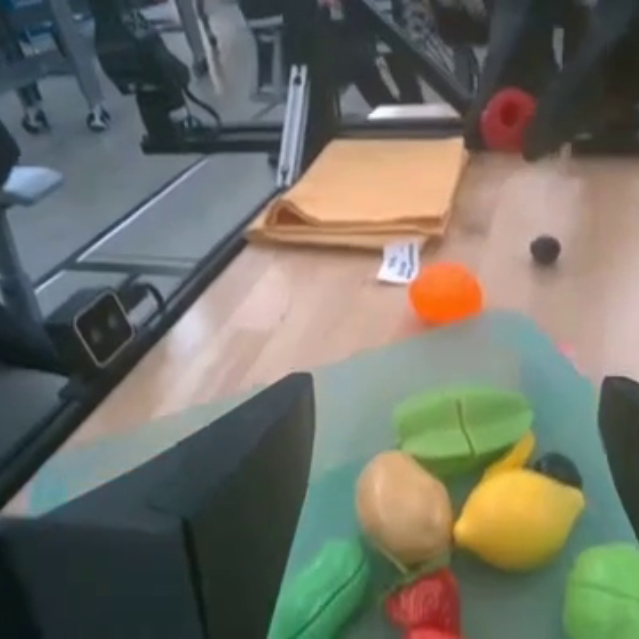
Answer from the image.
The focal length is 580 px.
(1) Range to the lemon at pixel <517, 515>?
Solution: about 0.249 metres
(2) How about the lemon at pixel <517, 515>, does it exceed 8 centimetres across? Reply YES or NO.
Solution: NO
